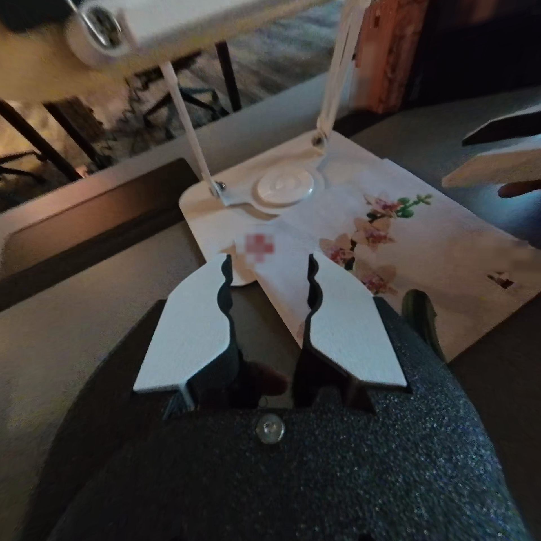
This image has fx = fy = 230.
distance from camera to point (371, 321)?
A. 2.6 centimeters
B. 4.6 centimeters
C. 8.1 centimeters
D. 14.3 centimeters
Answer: C
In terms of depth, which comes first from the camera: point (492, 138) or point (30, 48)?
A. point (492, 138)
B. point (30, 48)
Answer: B
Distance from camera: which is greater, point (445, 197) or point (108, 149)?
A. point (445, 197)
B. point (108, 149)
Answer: B
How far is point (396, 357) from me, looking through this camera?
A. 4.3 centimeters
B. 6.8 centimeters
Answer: B
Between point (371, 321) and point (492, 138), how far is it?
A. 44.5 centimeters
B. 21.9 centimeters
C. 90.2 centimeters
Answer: B
